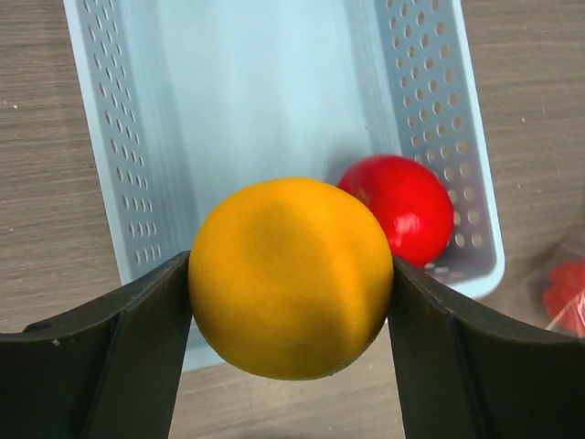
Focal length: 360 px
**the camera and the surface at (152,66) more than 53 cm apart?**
no

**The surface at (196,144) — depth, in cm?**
around 25.9 cm

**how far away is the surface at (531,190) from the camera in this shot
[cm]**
around 31.0 cm

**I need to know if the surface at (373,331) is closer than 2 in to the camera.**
no

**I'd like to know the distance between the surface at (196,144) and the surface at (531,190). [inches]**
around 11.2 in

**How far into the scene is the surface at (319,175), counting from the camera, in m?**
around 0.274 m

